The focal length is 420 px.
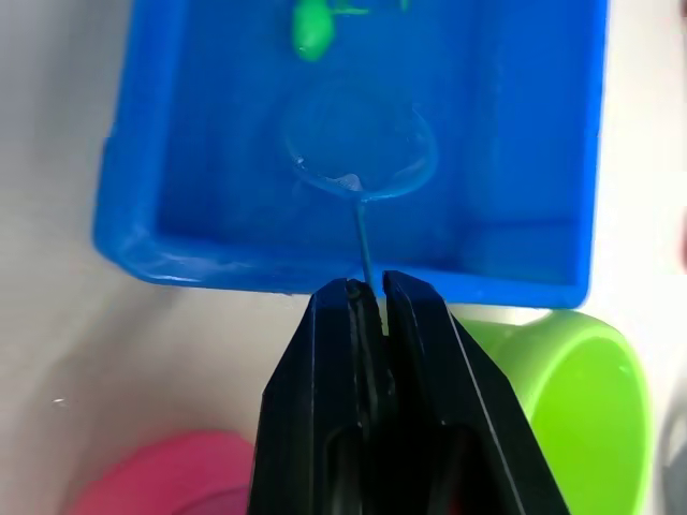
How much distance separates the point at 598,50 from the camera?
0.705 feet

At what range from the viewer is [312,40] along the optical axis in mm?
180

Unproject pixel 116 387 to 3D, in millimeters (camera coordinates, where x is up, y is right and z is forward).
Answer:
(-55, -93, 172)

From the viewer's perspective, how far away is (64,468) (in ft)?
0.542

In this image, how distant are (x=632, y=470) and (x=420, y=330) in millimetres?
239

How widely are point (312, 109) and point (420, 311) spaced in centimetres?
13.9

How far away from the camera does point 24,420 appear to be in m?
0.159

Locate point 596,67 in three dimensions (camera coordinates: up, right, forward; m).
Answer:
(0.097, 0.131, 0.215)

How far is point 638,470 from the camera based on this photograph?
22.4 cm

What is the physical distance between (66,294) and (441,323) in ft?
0.509

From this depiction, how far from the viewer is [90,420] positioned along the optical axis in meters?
0.168

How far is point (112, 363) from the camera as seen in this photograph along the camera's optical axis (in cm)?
17.1

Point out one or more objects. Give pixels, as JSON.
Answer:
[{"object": "net", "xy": [361, 145]}]

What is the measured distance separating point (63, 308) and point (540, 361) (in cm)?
19.2

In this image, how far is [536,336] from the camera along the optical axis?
18.1 centimetres
